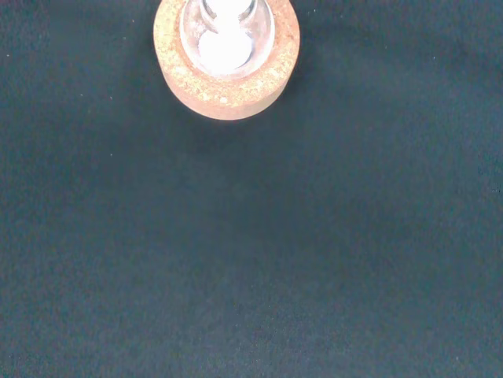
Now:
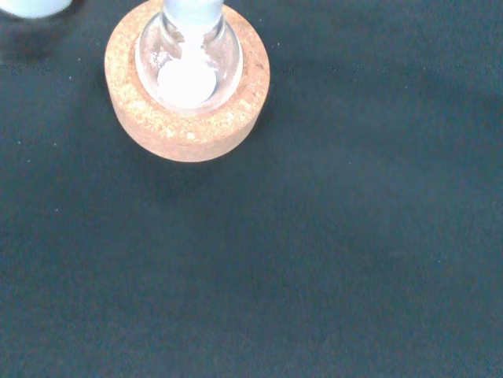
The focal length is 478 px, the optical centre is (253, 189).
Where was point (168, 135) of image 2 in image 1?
[204, 99]
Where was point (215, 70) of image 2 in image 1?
[251, 38]
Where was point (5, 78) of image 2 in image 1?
[71, 36]
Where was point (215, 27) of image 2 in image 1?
[248, 8]
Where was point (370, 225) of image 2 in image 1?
[382, 186]
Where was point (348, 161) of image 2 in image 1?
[368, 126]
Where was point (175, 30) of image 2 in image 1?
[212, 9]
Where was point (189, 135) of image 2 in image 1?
[222, 99]
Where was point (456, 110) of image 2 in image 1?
[481, 82]
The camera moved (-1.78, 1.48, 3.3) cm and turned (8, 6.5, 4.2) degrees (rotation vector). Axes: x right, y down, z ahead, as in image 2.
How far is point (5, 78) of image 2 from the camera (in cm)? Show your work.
Same point in image 1: (71, 36)
Lens distortion: small
Without the rotation = (71, 36) rotated by (-8, -6.5, -4.2) degrees = (4, 117)
Parallax in y = 117 - 78 = 39 px
Pixels from centre = 117 - 189 = -72 px
Depth = (focal length * move down - pixels from centre * move ahead) / parallax = (478 * 1.48 - (-72) * 3.3) / 39 = (707.44 - (-237.6)) / 39 = 945.04 / 39 = 24.2 cm
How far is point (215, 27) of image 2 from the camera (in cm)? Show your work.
Same point in image 1: (248, 8)
Lens distortion: small
Without the rotation = (248, 8) rotated by (-8, -6.5, -4.2) degrees = (184, 82)
Parallax in y = 82 - 27 = 55 px
Pixels from centre = 82 - 189 = -107 px
Depth = (focal length * move down - pixels from centre * move ahead) / parallax = (478 * 1.48 - (-107) * 3.3) / 55 = (707.44 - (-353.1)) / 55 = 1060.54 / 55 = 19.3 cm
